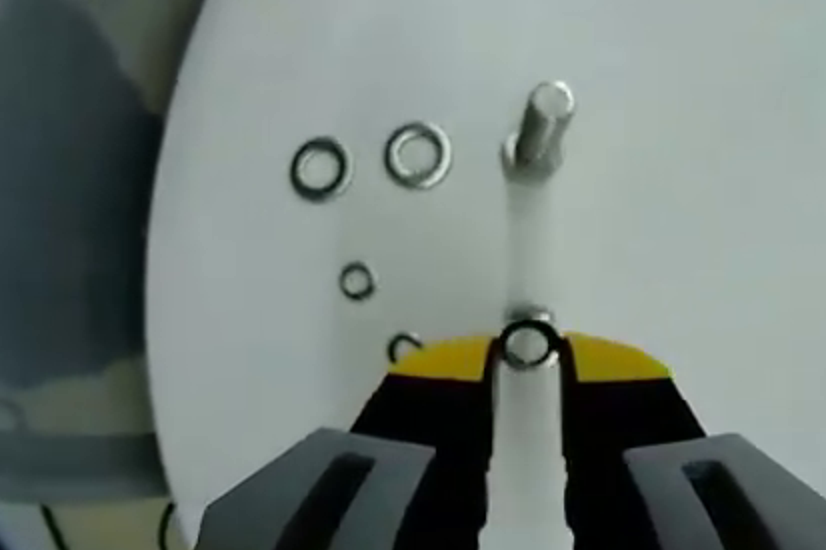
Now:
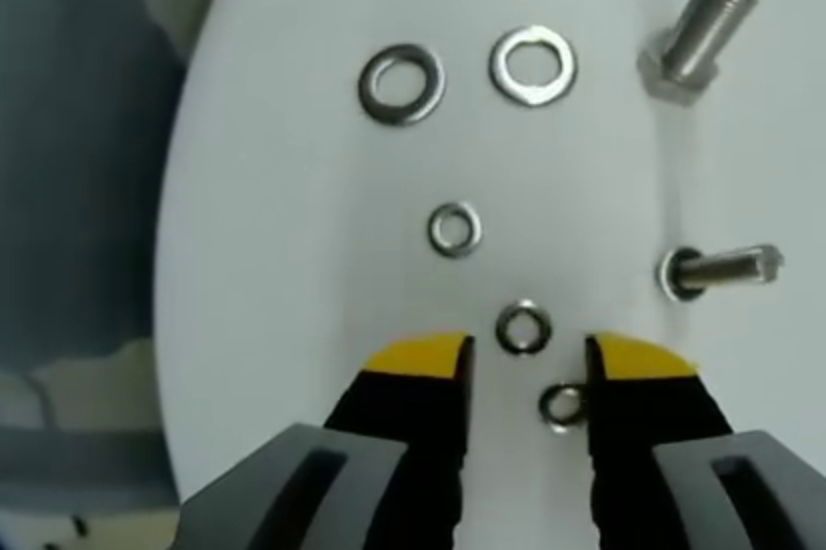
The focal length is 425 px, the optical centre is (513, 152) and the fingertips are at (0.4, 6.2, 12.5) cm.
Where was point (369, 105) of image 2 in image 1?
[297, 185]
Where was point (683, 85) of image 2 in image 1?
[534, 169]
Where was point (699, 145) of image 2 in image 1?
[550, 216]
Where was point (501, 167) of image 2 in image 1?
[392, 234]
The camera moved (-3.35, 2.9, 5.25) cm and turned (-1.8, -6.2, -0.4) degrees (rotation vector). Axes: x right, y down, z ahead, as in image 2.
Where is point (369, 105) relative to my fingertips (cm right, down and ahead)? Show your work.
Same point in image 1: (297, 185)
Lens distortion: too large to triangulate
Estimated depth ≈ 16.1 cm
Right of the camera ≈ -5.7 cm
Down from the camera ≈ -1.9 cm
From the fingertips = (right, down, depth) - fingertips = (-5.7, -1.9, 16.1) - (0.4, 6.2, 12.5) = (-6.1, -8.1, 3.6) cm
Between the fingers? no
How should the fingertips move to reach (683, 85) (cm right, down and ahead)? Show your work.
Same point in image 1: (534, 169)
Lens distortion: too large to triangulate
Estimated depth ≈ 15.5 cm
Right of the camera ≈ 6.6 cm
Down from the camera ≈ -2.6 cm
From the fingertips = (right, down, depth) - fingertips = (6.6, -2.6, 15.5) - (0.4, 6.2, 12.5) = (6.2, -8.8, 3.0) cm
Between the fingers? no
